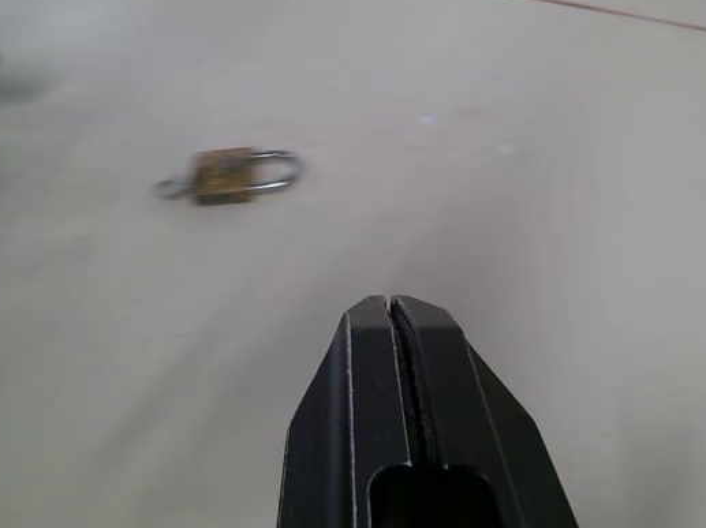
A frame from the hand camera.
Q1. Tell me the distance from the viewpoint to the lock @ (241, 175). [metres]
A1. Approx. 0.205 m

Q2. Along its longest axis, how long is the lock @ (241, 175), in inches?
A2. Approx. 2.2 in

